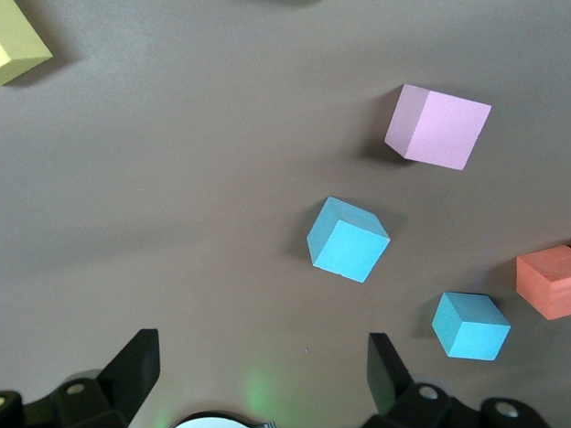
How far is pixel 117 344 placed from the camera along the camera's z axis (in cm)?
47.7

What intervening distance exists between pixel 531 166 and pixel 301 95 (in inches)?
10.82

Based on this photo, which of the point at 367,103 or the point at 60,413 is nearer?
the point at 60,413

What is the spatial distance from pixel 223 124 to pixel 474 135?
23.5cm

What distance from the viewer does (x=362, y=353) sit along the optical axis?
1.682ft

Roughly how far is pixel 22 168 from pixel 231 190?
0.704 feet

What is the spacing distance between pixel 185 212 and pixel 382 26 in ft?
0.898

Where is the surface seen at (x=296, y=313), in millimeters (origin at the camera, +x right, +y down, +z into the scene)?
(15, 132, 472)

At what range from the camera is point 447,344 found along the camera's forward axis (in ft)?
1.472

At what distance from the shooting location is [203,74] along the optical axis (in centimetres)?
33.5

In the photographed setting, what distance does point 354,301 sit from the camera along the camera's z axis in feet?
1.538

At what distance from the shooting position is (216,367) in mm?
507

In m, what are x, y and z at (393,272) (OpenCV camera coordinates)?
(0.137, 0.075, 0.452)

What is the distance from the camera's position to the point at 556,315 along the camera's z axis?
41.9 cm

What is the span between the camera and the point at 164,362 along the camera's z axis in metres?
0.497

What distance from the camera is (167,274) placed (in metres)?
0.432

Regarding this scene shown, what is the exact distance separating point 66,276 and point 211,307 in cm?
17.8

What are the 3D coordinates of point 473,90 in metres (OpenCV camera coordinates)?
(0.191, -0.125, 0.357)

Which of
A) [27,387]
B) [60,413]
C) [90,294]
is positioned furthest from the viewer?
[27,387]

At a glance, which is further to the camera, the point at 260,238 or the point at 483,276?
the point at 483,276

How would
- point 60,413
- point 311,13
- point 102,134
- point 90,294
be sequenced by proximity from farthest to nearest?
point 90,294 > point 102,134 > point 311,13 > point 60,413

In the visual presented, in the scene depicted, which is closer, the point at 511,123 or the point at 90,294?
the point at 511,123

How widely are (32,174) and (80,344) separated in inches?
9.51
